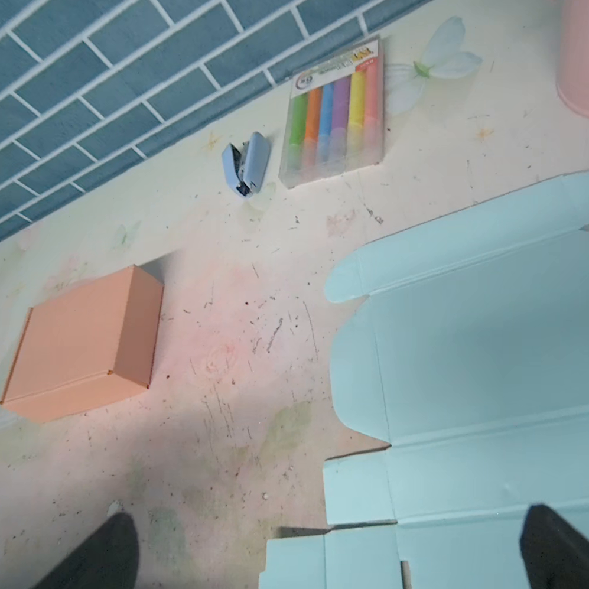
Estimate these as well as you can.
Input: How much distance separates the camera from the orange box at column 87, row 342? [inches] Roughly is fine. Tell me briefly.
Output: 14 in or so.
Input: how much do we shift the wrist sideways to center the fingers on the orange box
[inches] Roughly is fine. Tell me briefly.
Output: Should be 8 in left.
